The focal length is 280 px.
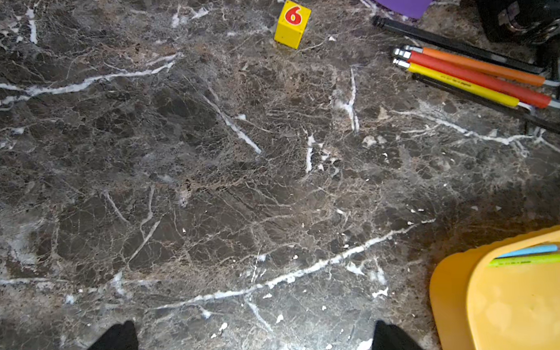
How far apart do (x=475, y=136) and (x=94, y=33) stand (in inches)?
17.49

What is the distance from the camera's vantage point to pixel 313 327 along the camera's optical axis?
10.77 inches

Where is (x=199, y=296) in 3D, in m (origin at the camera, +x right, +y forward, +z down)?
(-0.078, 0.259, 0.108)

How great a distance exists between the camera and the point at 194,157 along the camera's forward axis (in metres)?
0.283

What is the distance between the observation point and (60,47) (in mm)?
278

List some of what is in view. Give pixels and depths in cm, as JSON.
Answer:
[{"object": "desktop", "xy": [168, 174], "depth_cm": 27.5}, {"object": "box", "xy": [544, 319], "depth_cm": 31.4}]

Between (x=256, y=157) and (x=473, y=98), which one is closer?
(x=256, y=157)

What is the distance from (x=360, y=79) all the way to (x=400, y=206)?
0.143 metres

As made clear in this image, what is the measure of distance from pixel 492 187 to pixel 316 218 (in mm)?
211

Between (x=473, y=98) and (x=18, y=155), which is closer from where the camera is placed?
(x=18, y=155)

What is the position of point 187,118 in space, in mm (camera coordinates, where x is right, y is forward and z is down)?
(-99, 289, -56)

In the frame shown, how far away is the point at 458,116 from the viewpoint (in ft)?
1.147

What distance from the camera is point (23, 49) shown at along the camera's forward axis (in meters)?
0.271

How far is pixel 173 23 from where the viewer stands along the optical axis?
1.004 ft

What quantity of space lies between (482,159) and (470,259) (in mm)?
141

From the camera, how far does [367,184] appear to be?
312mm

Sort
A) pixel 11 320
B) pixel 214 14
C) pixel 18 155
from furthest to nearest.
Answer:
pixel 214 14, pixel 18 155, pixel 11 320

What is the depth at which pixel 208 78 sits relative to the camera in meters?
0.302
